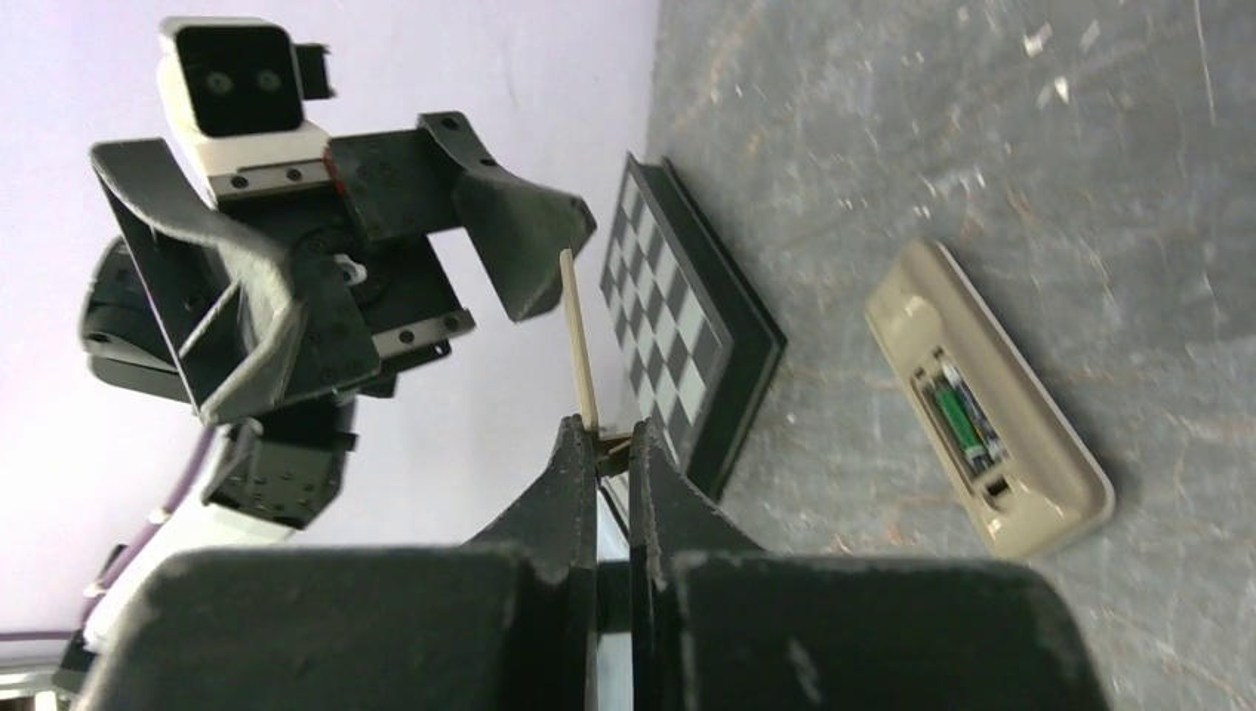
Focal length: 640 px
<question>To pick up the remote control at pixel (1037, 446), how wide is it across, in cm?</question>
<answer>4.5 centimetres</answer>
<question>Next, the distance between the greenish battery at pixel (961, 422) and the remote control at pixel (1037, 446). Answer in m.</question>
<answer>0.032 metres</answer>
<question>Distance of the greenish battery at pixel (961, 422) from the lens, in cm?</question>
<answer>24.3 centimetres</answer>
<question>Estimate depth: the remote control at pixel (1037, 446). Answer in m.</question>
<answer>0.213 metres</answer>
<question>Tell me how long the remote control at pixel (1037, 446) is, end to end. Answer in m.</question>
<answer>0.127 metres</answer>
